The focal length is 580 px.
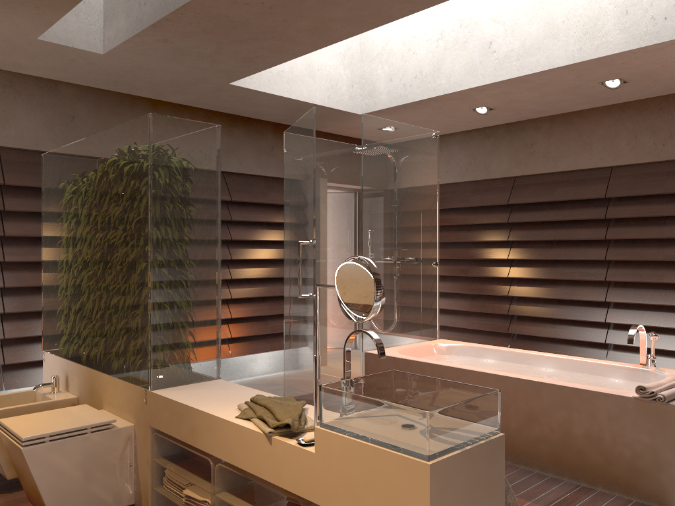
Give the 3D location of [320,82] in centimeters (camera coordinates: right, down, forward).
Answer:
(-15, -150, 512)

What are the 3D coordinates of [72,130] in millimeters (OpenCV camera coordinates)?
(-2131, -987, 4695)

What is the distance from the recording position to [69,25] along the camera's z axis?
12.0 ft

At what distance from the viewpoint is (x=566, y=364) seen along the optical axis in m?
3.92

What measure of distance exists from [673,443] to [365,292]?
203 cm

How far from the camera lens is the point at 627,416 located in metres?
2.87

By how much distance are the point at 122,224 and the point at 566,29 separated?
127 inches

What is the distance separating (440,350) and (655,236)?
7.15ft

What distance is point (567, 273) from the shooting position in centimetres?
559

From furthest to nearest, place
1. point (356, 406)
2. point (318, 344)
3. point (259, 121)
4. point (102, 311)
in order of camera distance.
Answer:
point (259, 121) → point (102, 311) → point (318, 344) → point (356, 406)

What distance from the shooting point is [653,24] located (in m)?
3.63

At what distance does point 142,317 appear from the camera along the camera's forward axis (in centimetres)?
257

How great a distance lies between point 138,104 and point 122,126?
2.56m

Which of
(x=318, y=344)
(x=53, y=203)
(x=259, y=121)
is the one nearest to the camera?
(x=318, y=344)

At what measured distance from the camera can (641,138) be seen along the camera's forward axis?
203 inches

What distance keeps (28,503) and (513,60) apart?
4116 mm

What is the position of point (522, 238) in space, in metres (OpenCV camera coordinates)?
(1.87, -0.14, 5.90)

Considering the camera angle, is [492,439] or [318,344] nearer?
[492,439]

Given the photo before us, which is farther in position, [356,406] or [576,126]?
[576,126]

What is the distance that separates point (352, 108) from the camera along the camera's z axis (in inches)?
212

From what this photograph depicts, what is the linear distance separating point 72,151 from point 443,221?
4335 mm

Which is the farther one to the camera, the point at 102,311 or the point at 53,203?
the point at 53,203

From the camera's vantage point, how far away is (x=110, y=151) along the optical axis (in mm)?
2821
